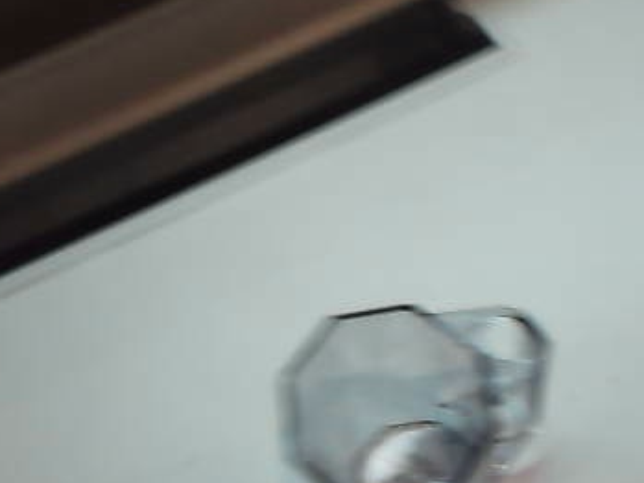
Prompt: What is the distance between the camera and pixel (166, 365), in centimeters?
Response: 44.7 cm

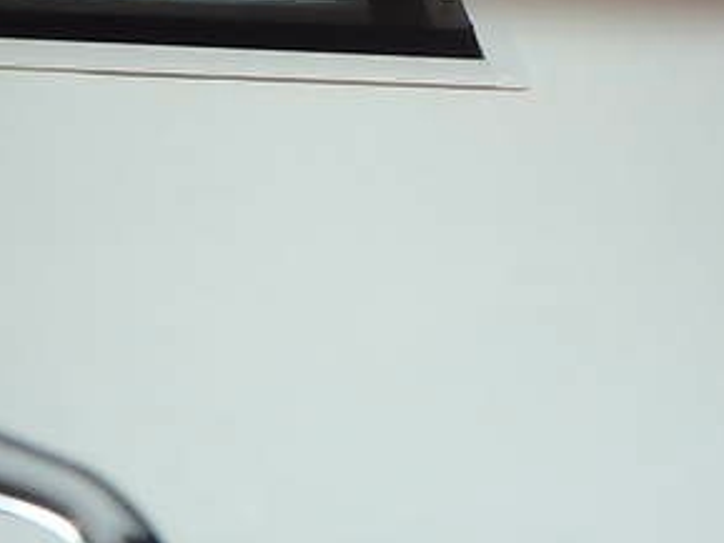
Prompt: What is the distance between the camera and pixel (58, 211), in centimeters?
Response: 29.2 cm

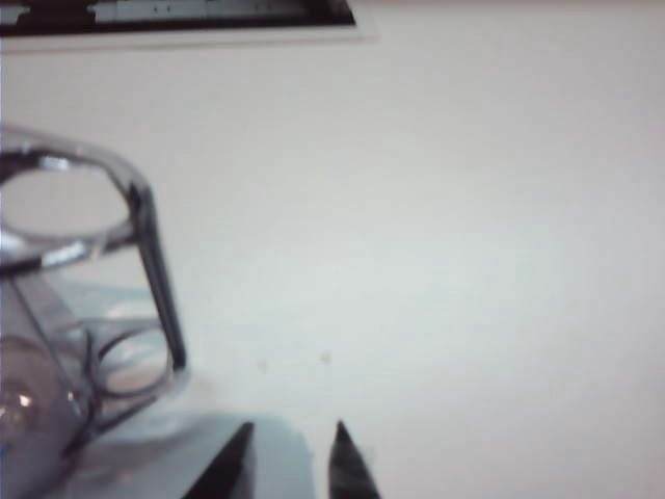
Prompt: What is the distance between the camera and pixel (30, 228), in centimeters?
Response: 18.7 cm

